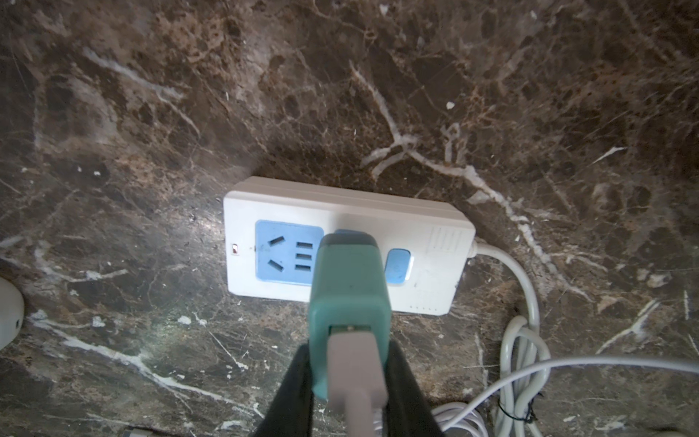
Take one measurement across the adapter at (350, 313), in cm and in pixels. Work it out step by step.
Real span ≈ 2.5 cm
Edges: (308, 316), (391, 312)
Span in pixels = √((391 − 308)² + (316 − 312)²) = 83 px
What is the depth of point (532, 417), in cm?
19.3
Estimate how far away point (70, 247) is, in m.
0.157
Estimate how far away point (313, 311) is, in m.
0.074
